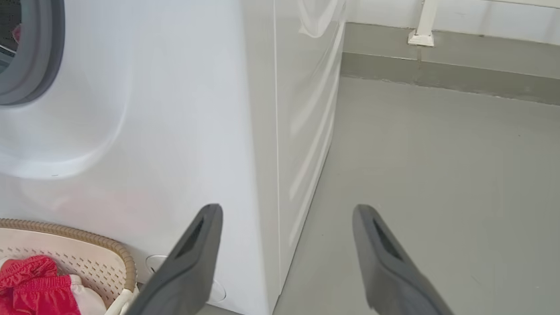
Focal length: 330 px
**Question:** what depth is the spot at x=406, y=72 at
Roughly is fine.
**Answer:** Approx. 962 millimetres

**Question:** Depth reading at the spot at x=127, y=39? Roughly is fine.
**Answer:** Approx. 224 millimetres

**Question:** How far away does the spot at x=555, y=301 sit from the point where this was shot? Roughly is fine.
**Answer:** Approx. 460 millimetres

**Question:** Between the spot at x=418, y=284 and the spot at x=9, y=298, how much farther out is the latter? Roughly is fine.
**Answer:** Approx. 326 millimetres

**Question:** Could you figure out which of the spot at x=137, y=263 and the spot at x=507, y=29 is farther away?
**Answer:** The spot at x=507, y=29

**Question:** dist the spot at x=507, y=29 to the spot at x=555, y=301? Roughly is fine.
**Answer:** Approx. 885 millimetres

